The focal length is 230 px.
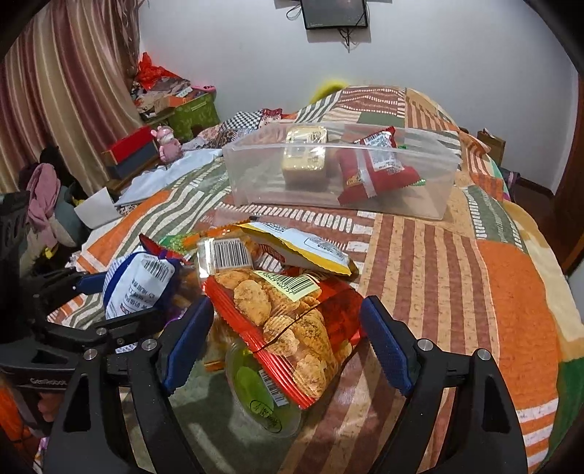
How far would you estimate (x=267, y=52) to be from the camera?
3.844 feet

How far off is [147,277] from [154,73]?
2194 millimetres

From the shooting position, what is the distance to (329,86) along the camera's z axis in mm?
1261

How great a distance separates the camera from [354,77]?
115.4 centimetres

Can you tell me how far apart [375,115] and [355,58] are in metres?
1.094

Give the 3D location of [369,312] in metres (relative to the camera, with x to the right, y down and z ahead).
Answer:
(0.039, 0.033, 0.097)

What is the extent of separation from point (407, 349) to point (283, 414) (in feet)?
0.223

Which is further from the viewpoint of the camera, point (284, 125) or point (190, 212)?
point (284, 125)

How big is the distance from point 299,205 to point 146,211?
0.759ft

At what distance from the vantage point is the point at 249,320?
0.299ft

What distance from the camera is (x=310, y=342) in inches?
3.18

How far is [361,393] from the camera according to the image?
10.3cm

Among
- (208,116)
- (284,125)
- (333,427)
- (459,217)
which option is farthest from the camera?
(208,116)

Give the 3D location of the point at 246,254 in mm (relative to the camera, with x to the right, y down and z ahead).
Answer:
(-27, 8, 152)

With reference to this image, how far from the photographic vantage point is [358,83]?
1.173 m

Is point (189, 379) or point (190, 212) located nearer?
point (189, 379)

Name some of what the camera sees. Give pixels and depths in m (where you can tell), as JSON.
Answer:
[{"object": "clear plastic box", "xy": [339, 171]}, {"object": "red packet", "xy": [372, 168], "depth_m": 0.201}, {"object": "green-lidded cup", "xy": [256, 390], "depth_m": 0.094}, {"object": "bed", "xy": [456, 277], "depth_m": 0.153}, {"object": "yellow pouch", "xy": [299, 248], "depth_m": 0.113}, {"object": "yellow biscuit pack", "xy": [305, 157], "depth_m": 0.214}]

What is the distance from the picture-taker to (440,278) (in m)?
0.157
